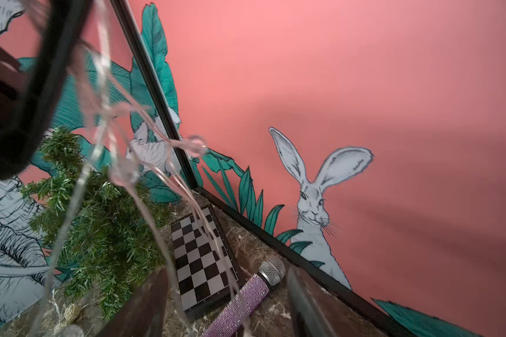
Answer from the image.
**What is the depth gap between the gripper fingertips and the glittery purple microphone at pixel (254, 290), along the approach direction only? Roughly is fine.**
Something like 19 centimetres.

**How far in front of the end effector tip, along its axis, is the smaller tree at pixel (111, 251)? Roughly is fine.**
18 centimetres more.

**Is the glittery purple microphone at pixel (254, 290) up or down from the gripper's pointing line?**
Move down.

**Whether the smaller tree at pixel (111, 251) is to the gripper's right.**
No

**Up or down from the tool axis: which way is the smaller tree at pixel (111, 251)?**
Move down.

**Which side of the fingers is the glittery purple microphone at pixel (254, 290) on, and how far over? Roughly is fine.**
About 6 centimetres right.

